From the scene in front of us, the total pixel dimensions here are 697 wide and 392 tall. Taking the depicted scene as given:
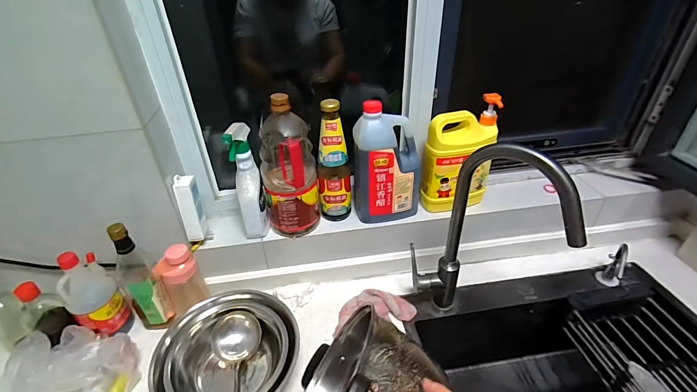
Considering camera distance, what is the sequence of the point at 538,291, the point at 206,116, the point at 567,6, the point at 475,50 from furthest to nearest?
the point at 206,116 > the point at 475,50 > the point at 567,6 > the point at 538,291

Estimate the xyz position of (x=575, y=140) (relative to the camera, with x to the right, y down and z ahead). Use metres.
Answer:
(0.637, -0.157, 1.003)

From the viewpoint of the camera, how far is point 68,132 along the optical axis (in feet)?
1.92

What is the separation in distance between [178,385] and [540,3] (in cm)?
123.6

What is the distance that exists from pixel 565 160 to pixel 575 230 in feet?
1.67

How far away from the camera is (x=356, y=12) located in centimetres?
194.4

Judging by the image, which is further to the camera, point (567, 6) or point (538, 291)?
point (567, 6)

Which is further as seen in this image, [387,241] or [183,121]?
[387,241]

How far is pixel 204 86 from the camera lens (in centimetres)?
214.7

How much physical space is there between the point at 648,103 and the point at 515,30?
0.39 meters

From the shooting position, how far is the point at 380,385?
38.9 centimetres

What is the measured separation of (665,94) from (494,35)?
1.460ft

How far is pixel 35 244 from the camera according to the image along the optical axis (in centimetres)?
64.3

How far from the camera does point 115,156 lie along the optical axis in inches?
24.37

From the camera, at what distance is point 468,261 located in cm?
87.3

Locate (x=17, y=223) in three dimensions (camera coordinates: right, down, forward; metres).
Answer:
(-0.609, 0.050, 0.616)

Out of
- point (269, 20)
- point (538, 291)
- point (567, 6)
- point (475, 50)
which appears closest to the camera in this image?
point (538, 291)

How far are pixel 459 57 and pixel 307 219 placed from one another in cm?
48.9

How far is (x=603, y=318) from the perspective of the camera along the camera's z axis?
81.3 centimetres

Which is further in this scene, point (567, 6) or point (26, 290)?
point (567, 6)

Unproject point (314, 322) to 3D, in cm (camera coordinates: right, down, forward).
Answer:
(-7.2, 26.3, 72.4)

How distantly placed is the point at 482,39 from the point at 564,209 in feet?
2.58

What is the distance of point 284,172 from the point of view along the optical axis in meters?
0.67
